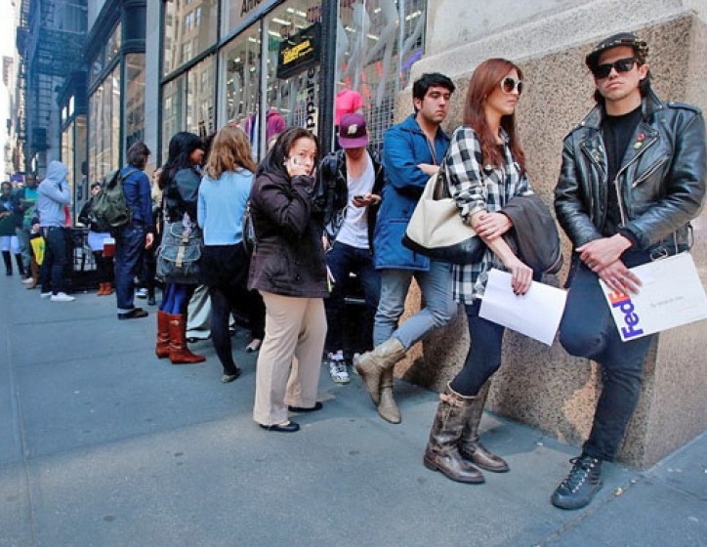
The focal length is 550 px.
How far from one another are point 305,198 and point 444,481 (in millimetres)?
1605

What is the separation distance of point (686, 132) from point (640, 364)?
98 centimetres

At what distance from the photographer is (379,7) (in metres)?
5.56

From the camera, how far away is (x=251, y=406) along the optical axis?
358 cm

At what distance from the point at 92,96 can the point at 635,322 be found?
67.0 feet

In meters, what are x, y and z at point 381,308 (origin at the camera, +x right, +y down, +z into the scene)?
(0.18, 0.22, 3.53)

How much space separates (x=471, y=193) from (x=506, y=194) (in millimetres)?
235

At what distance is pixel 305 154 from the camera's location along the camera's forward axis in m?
3.07

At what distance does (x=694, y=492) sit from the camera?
8.29ft

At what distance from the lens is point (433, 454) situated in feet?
8.83

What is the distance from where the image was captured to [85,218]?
24.5 feet

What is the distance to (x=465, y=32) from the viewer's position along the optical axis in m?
3.73

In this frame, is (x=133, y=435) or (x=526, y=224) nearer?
(x=526, y=224)

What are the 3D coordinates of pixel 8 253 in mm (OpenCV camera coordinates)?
(-7254, -421, 11500)

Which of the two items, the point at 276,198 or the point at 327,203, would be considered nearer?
the point at 276,198

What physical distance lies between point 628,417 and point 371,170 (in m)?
2.27

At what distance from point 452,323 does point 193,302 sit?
9.37 feet

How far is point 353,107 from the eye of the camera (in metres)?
5.56

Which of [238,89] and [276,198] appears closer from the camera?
[276,198]

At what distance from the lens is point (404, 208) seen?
10.8 ft

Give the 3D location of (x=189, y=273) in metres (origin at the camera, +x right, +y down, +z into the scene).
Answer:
(-1.33, 0.00, 4.43)

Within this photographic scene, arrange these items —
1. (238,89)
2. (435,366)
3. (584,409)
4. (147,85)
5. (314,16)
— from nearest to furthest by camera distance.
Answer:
(584,409)
(435,366)
(314,16)
(238,89)
(147,85)

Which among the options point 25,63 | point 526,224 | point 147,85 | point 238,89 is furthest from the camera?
point 25,63
